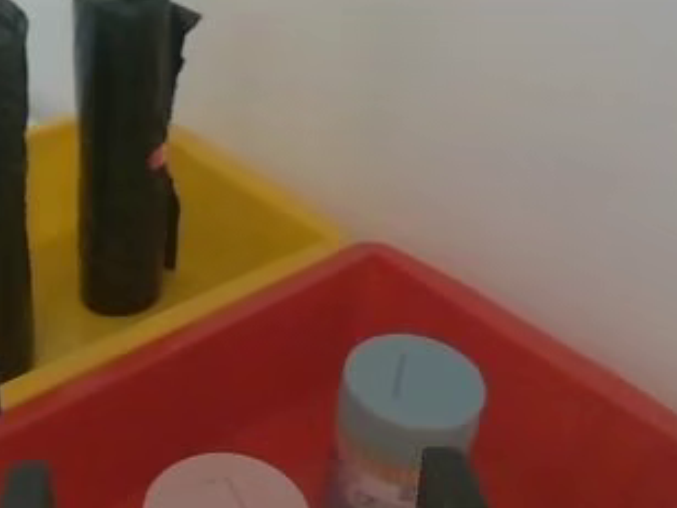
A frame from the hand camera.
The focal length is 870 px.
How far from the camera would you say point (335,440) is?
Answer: Roughly 0.313 m.
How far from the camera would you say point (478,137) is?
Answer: Roughly 0.401 m.
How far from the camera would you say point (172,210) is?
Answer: Roughly 0.432 m.
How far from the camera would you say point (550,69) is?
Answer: Roughly 0.368 m.
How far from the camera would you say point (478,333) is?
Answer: Roughly 0.368 m.
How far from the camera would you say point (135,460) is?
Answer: Roughly 0.329 m.
